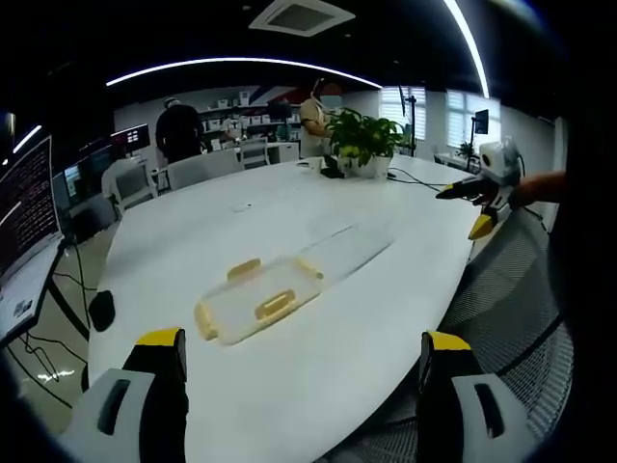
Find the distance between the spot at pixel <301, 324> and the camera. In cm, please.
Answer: 25.3cm.
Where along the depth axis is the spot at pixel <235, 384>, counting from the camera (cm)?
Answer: 17.5cm.
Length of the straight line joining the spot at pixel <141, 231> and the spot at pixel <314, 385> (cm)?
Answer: 68.5cm.
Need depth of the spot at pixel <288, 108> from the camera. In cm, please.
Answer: 433.4cm.
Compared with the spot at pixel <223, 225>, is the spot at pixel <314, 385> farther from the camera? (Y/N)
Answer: N.
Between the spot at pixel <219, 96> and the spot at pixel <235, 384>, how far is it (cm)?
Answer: 662.9cm.
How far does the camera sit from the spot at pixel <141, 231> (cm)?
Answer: 52.3cm.
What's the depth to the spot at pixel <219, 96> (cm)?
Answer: 455.6cm.
